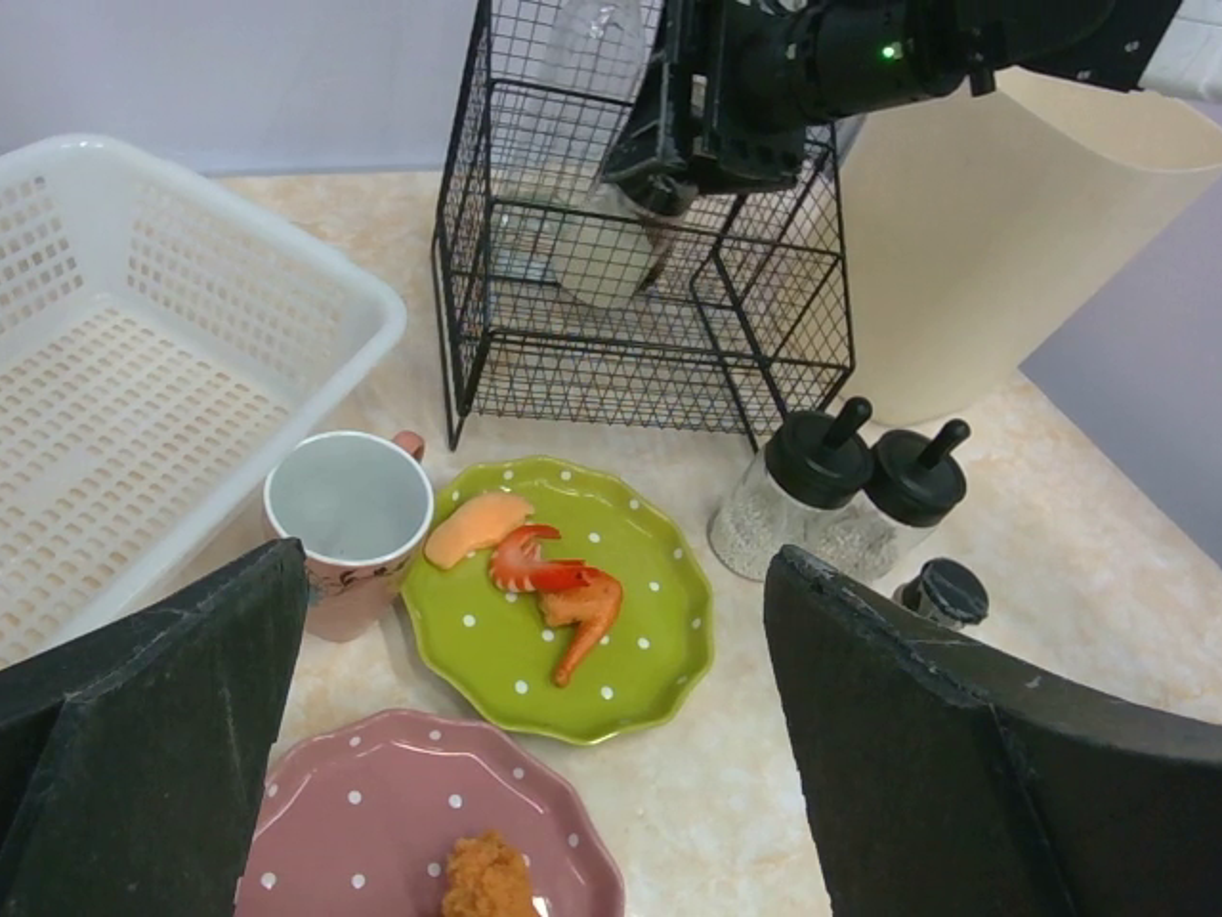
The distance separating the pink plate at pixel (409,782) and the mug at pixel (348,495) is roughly 151 mm.
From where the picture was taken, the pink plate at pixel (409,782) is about 414 mm away.
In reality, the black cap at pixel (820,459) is 64 mm wide.
